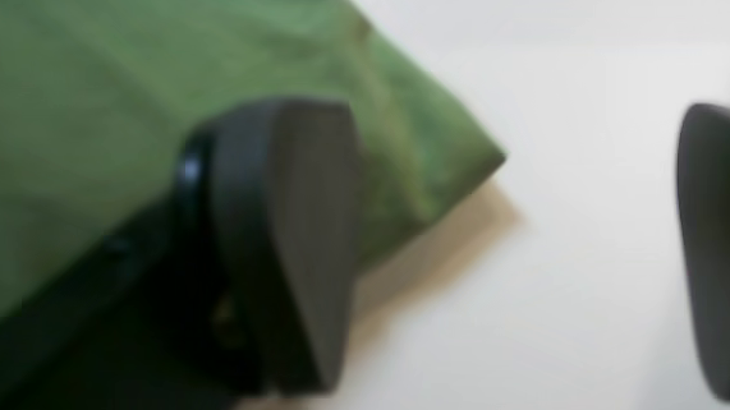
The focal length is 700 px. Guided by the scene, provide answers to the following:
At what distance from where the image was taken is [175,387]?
85 mm

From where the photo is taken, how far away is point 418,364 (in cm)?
19.8

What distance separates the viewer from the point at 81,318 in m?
0.074

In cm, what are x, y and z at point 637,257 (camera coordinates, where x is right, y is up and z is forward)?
(8.4, -1.6, 20.4)

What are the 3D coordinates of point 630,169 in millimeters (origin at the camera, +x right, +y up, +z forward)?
(83, 11, 209)

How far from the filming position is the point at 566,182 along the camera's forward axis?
0.208m

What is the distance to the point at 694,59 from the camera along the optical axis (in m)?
0.216

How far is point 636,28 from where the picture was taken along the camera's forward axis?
0.217 metres

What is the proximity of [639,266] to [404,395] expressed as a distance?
0.080 metres

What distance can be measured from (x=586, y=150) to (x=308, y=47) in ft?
0.301

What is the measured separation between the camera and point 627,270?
0.203 m

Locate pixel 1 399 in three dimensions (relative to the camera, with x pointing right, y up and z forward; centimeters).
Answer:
(-2.9, -1.6, 6.4)

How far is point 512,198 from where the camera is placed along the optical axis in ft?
0.677

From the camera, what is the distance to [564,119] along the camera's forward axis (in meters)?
0.211
